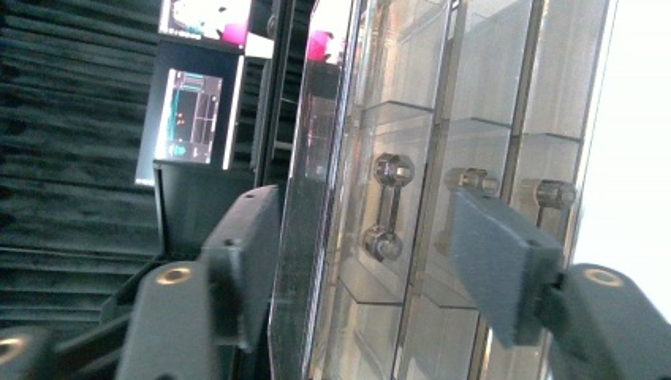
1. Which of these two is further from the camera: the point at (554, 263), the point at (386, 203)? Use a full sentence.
Of the point at (554, 263) and the point at (386, 203), the one with the larger depth is the point at (386, 203).
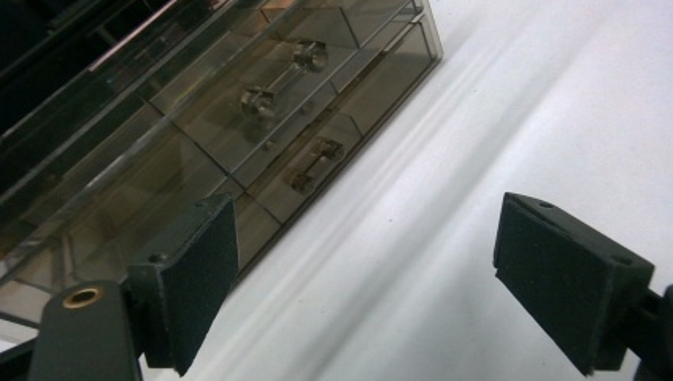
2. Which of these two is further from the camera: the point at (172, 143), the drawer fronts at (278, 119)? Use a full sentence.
Of the point at (172, 143) and the drawer fronts at (278, 119), the one with the larger depth is the drawer fronts at (278, 119).
